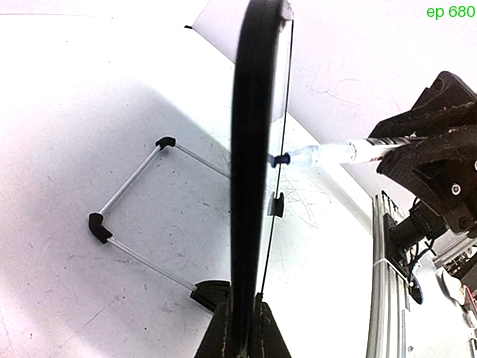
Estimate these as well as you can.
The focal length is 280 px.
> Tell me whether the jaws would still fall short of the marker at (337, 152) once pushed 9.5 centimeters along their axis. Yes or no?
no
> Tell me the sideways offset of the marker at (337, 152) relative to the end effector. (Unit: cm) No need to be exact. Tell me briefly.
Estimate: 4 centimeters to the right.
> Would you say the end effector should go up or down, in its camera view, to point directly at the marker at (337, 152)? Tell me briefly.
Shift up, then it points at the marker at (337, 152).
